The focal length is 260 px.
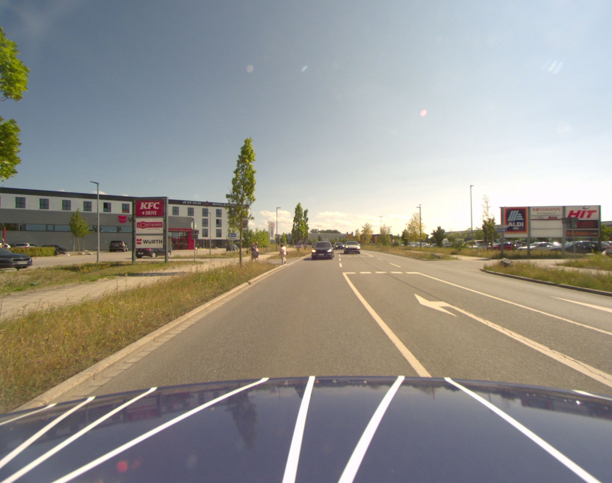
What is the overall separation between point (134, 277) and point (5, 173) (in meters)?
9.99

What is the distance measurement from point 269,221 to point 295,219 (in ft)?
87.8

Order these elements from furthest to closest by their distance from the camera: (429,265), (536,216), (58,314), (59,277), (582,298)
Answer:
(536,216) → (429,265) → (59,277) → (582,298) → (58,314)

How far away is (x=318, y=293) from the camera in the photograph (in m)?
8.61

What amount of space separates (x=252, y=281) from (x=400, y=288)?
19.3 feet

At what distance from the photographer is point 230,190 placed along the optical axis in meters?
13.8

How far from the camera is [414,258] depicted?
25.4 meters

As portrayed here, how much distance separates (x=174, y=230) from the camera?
56.0 meters

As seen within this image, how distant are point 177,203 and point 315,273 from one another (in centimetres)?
7723

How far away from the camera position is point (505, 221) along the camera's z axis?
23.2 metres

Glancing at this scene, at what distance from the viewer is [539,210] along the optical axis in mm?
22892

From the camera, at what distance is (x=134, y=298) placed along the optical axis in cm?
750

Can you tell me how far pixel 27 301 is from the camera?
7.50 metres

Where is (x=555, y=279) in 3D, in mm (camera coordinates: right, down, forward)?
(9493, 1435, 9773)

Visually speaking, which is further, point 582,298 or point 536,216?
point 536,216

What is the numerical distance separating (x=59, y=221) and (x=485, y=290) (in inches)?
2342

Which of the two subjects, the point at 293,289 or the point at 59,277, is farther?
the point at 59,277

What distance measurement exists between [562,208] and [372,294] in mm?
25518

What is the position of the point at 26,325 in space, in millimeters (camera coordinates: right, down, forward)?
(-5135, 1536, 4967)

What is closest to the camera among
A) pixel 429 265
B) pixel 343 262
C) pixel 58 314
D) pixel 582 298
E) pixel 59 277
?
pixel 58 314

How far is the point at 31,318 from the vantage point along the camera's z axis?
16.9 feet

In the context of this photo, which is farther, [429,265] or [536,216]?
[536,216]

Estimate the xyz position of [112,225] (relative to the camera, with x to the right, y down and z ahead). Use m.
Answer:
(-34.44, -2.82, 48.12)
